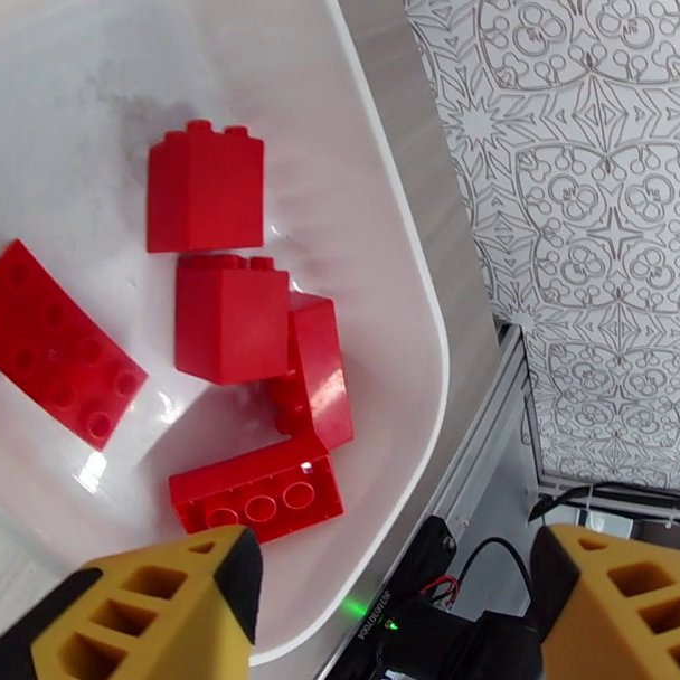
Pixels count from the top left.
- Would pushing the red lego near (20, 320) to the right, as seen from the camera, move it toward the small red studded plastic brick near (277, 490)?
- Yes
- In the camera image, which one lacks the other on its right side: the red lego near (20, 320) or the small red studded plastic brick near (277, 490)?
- The small red studded plastic brick
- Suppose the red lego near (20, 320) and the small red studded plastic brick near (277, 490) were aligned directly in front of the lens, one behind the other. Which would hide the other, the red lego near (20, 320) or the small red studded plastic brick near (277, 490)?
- The red lego
